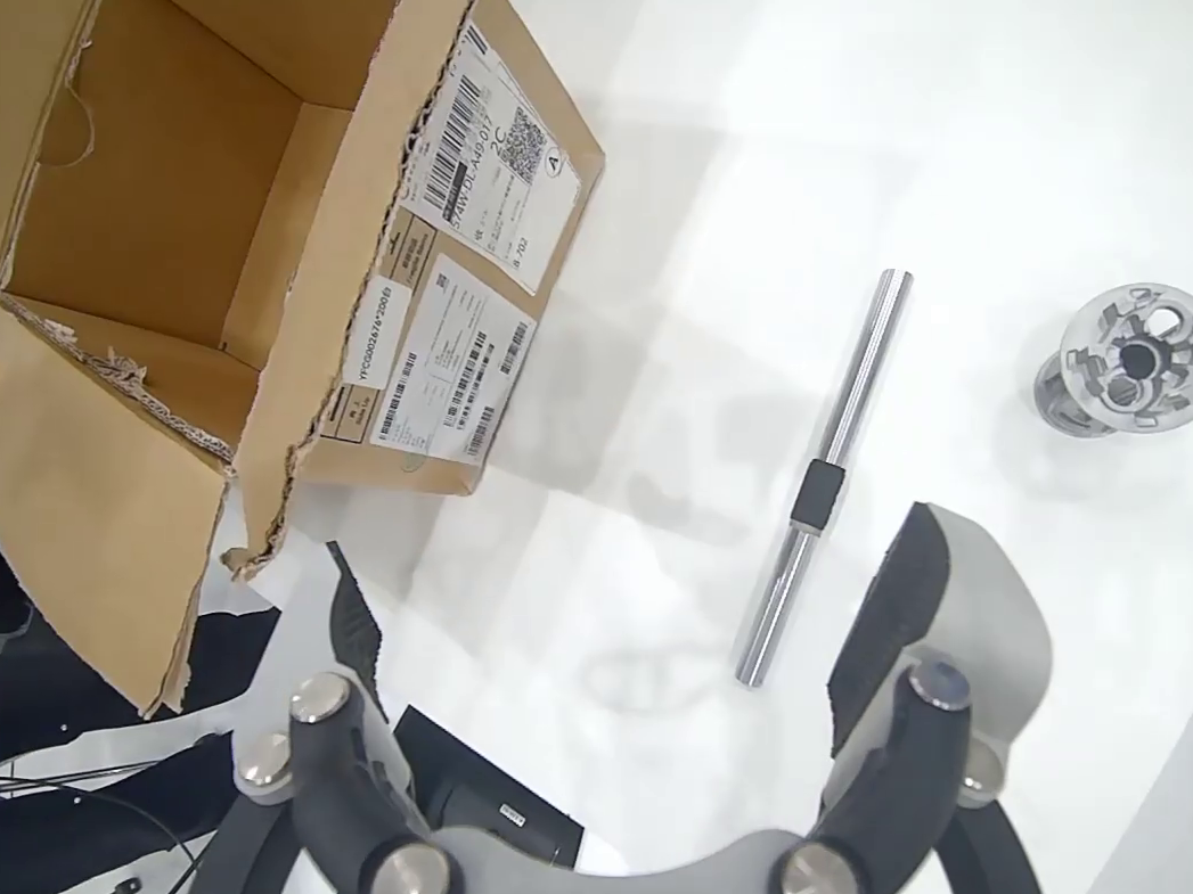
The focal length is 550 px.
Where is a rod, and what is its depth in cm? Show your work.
Position in the image: (828, 480)
Edge pixels: (747, 685), (899, 274)
Size in pixels = sqrt((899 - 747)^2 + (685 - 274)^2) = 438 px
Real size ≈ 23.5 cm
Depth = focal length * real size / size in pixels = 550 * 23.5 / 438 = 29.5 cm
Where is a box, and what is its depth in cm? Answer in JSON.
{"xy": [157, 228], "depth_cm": 39.3}
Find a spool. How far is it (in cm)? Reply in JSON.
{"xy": [1136, 359], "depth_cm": 20.6}
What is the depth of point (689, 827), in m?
0.312
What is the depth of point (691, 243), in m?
0.329
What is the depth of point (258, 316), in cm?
44.4
